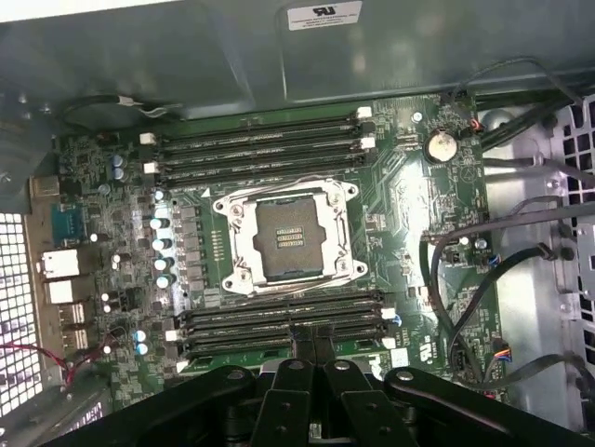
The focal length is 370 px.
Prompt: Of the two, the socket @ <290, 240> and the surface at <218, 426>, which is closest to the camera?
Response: surface at <218, 426>

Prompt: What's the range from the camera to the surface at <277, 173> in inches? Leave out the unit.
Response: 10.2

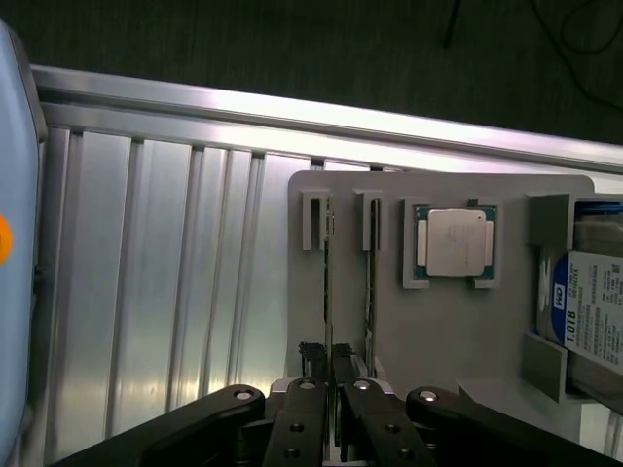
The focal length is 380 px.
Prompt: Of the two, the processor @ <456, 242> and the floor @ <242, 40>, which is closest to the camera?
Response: processor

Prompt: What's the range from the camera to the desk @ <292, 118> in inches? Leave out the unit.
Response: 9.9

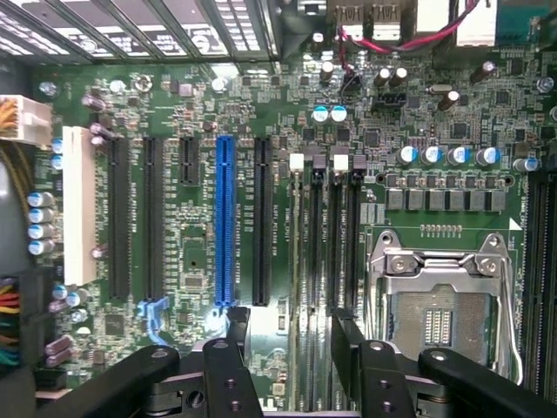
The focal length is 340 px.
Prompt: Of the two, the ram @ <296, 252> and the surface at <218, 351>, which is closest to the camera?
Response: surface at <218, 351>

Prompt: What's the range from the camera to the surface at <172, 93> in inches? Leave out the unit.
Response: 7.5

